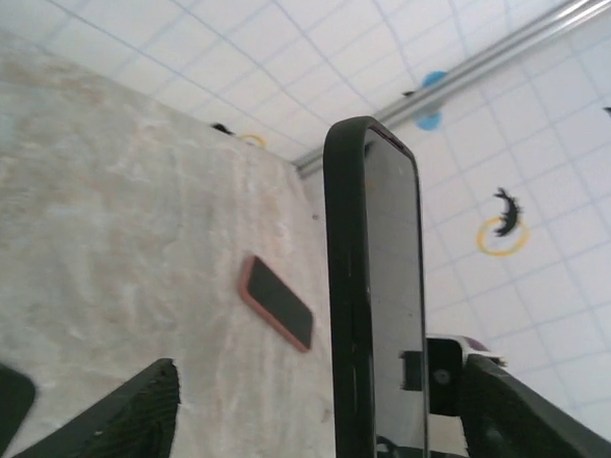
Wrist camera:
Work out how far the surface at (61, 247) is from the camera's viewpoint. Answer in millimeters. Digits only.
336
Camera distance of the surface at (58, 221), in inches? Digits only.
13.5
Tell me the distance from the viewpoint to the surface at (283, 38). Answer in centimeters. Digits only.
53.3
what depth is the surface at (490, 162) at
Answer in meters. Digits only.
0.714
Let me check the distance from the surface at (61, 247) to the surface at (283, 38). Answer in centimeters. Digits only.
37.0
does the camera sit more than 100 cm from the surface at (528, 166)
no
